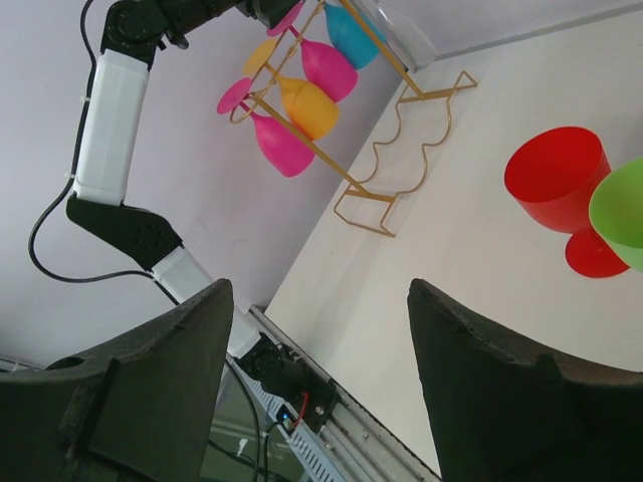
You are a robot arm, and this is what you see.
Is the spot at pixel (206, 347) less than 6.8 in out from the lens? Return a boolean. True
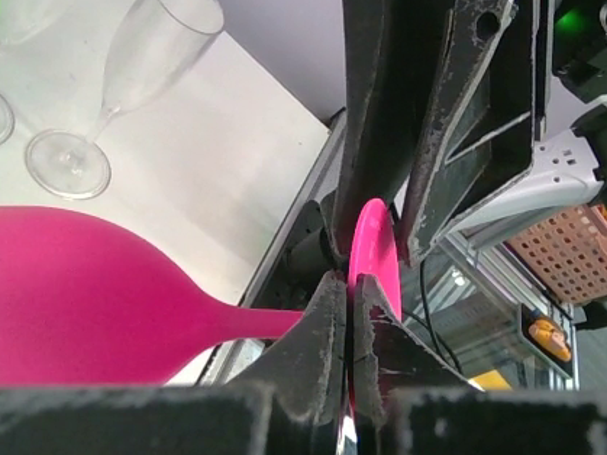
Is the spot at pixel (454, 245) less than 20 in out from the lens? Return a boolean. False
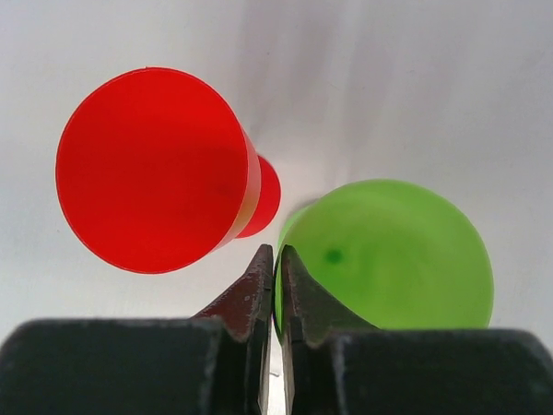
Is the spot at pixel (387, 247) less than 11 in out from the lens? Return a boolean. True
